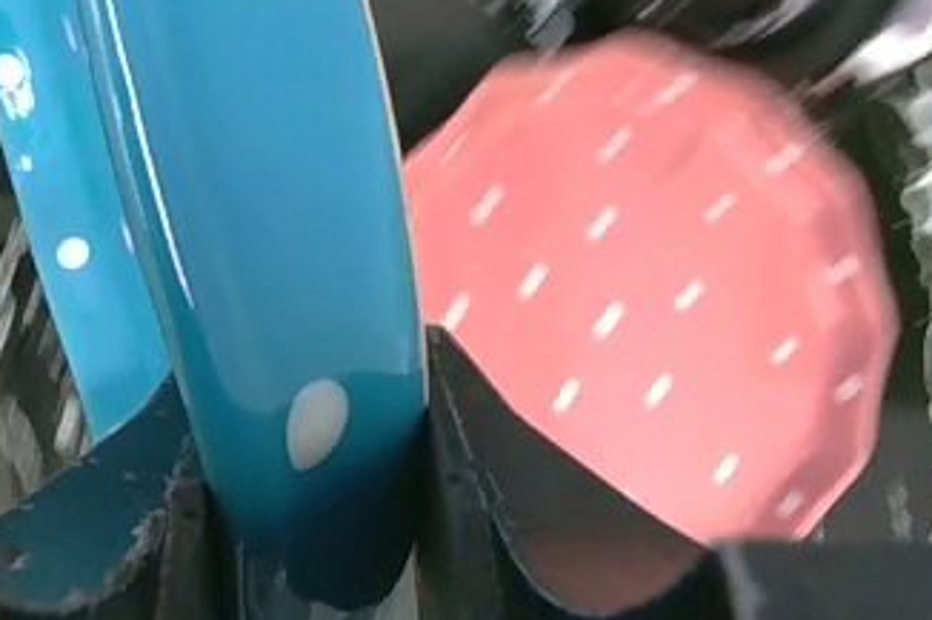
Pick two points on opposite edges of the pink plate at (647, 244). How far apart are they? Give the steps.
Physical size ≈ 19.7 cm
Edges: (478, 87), (865, 459)
Size in the image = √((865 - 478)² + (459 - 87)²) = 537 px
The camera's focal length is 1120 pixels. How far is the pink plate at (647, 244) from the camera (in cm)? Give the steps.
Depth = focal length × physical size / size in the image = 1120 × 19.7 / 537 = 41.1 cm
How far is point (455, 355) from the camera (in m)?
0.131
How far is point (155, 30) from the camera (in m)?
0.083
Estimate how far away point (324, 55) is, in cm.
8.9
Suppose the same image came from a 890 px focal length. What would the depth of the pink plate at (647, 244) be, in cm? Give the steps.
Depth = focal length × physical size / size in the image = 890 × 19.7 / 537 = 32.6 cm
